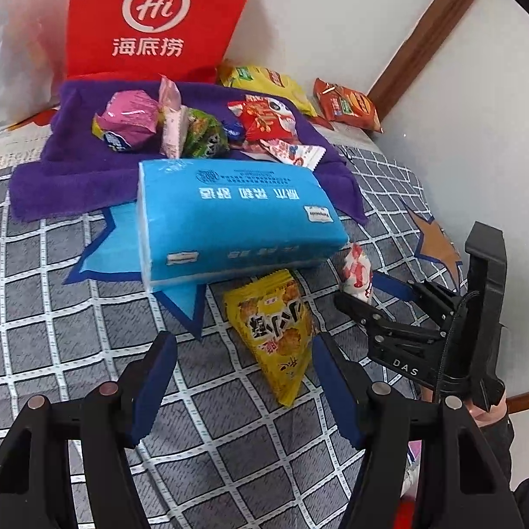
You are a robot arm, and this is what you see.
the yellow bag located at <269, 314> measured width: 4.5 centimeters.
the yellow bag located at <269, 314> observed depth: 16.0 centimeters.
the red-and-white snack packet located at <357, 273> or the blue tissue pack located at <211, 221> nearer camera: The blue tissue pack.
